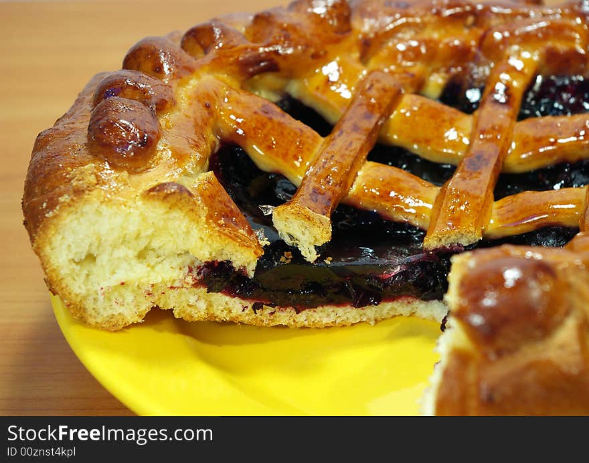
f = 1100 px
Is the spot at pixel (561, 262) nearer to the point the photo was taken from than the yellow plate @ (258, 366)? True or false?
True
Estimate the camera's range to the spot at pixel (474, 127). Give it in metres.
Approx. 0.448 metres
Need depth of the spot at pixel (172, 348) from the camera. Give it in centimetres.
Approx. 41.2 centimetres
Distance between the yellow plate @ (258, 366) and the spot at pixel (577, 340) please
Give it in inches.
Approx. 5.4 inches
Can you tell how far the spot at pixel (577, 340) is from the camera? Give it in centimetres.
Approx. 33.3 centimetres
